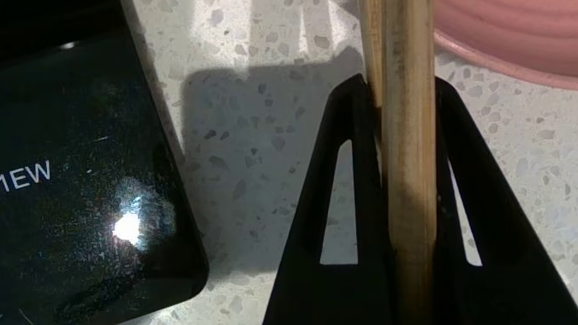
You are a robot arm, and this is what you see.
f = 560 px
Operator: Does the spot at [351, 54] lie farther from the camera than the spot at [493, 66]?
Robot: yep
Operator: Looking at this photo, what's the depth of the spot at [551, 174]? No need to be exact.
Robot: 16 centimeters
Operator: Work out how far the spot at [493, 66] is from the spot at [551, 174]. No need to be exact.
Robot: 5 centimeters
